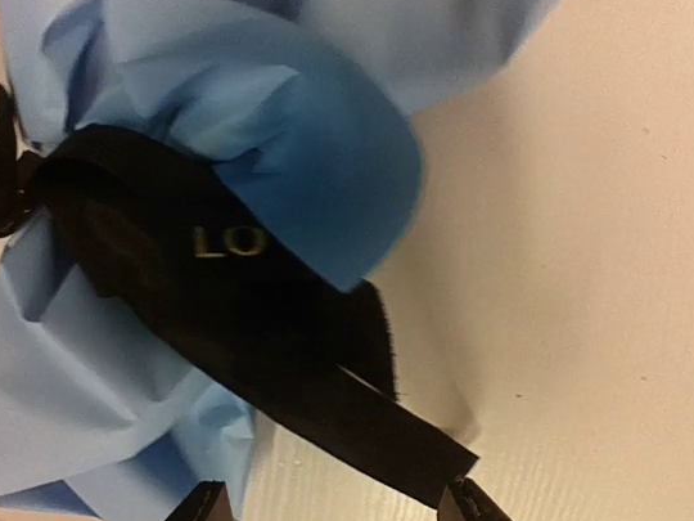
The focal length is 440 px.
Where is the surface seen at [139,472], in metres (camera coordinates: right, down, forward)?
(-0.073, 0.075, 0.132)

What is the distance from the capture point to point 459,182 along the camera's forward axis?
0.17 metres

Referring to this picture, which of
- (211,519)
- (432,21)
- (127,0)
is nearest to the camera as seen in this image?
(211,519)

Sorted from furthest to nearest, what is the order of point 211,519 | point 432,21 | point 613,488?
point 613,488 → point 432,21 → point 211,519

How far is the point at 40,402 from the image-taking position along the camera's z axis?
0.10 metres

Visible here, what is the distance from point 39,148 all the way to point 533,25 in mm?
179

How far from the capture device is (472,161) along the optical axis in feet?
0.55

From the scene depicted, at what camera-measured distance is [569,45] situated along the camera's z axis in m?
0.16

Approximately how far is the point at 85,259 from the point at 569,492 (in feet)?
0.65

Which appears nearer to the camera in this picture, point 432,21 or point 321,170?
point 321,170

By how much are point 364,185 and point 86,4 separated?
93 mm

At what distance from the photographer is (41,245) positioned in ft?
0.37

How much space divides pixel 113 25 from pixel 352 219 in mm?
84

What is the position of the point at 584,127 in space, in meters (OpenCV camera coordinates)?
(0.096, -0.054, 0.156)

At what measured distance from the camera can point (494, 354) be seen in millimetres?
162

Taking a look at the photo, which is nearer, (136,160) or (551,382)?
(136,160)

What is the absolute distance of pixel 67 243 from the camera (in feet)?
0.36

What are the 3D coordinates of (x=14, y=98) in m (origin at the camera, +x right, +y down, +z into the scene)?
(-0.120, -0.061, 0.122)

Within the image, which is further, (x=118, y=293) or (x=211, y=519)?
(x=118, y=293)

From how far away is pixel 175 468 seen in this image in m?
0.14

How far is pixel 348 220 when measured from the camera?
9.7 centimetres

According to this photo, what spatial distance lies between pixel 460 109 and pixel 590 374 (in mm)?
117

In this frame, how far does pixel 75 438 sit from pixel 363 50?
0.483ft
